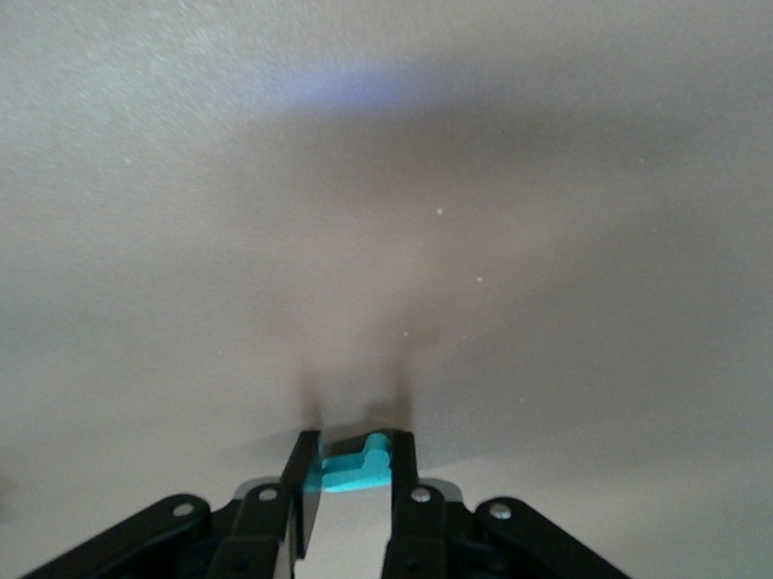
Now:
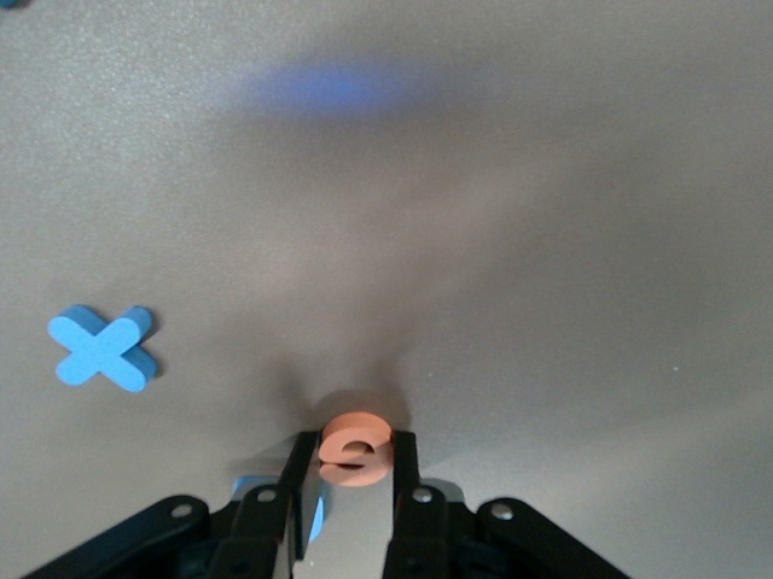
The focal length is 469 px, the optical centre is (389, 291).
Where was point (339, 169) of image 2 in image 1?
[143, 417]
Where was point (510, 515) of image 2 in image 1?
on the gripper
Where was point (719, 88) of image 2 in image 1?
[444, 411]
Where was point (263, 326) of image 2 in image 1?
[79, 506]
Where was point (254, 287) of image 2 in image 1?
[73, 480]
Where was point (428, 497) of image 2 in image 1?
on the gripper
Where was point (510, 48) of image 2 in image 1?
[277, 364]
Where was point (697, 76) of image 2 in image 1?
[426, 401]
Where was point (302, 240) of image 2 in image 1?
[113, 457]
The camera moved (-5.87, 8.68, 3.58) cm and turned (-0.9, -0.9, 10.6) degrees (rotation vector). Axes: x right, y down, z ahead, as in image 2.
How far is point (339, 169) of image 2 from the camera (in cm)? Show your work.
In image 1: (143, 417)
Lens distortion: small
With the camera's turn undone = (143, 417) rotated by (0.9, 0.9, -10.6) degrees = (180, 450)
Shift in y = 450 - 169 = 281 px
Pixels from centre = 450 - 291 = 159 px
Depth = (focal length * move down - pixels from centre * move ahead) / shift = (469 * 8.68 - 159 * 3.58) / 281 = (4070.92 - 569.22) / 281 = 3501.7 / 281 = 12.5 cm
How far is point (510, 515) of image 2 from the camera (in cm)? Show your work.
In image 1: it moves with the camera, so can't triangulate
Depth ≈ 10.7 cm
